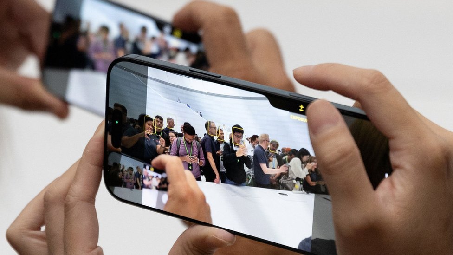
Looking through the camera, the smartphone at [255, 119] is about 27.9 cm away.
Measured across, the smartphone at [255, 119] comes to 6.9 cm.
